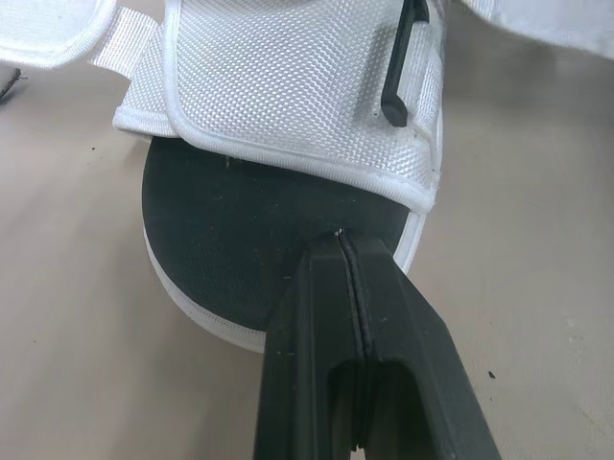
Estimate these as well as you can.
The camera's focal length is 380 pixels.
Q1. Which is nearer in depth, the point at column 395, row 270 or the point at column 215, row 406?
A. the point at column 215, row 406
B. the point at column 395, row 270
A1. B.

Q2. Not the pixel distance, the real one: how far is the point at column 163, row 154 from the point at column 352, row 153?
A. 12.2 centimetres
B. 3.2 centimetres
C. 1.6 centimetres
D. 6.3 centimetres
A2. D.

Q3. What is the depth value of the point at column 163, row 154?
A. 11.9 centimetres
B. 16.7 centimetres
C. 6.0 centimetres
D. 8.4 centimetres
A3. A.

